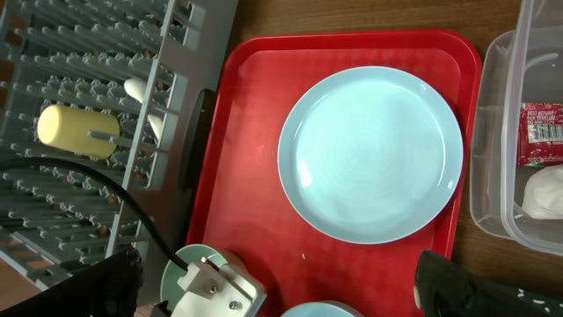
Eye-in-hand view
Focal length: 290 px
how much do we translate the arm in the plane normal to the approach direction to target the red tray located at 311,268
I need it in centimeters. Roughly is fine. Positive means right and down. 4, 17
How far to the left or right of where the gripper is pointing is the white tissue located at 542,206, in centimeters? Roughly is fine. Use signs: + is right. 20
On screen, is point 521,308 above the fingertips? no
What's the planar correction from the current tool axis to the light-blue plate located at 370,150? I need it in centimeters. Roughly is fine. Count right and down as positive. 10, 5
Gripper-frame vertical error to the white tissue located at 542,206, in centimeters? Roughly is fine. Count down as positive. 5
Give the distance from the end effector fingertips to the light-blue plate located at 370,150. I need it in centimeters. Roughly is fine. 24
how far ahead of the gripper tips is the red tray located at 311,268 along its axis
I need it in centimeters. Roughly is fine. 17
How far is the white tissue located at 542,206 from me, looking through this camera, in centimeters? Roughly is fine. 22
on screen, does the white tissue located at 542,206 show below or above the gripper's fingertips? above
